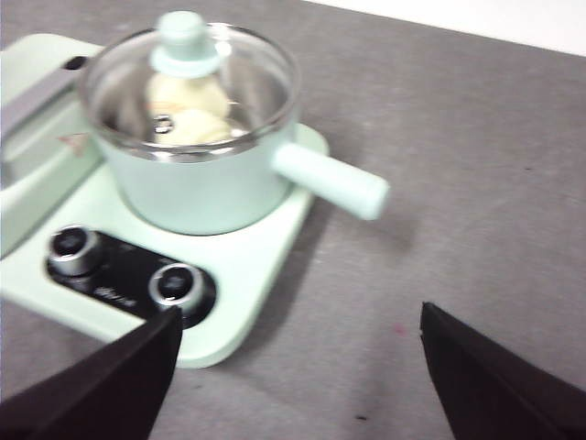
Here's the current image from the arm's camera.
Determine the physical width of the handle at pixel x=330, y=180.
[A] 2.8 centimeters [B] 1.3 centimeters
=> A
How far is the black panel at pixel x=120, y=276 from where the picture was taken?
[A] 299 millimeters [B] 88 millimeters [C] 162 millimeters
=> A
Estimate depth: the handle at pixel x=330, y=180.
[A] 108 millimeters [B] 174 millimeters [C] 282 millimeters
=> C
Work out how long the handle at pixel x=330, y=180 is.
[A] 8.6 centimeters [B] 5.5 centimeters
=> A
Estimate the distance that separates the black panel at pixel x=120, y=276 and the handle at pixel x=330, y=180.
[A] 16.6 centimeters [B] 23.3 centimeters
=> A
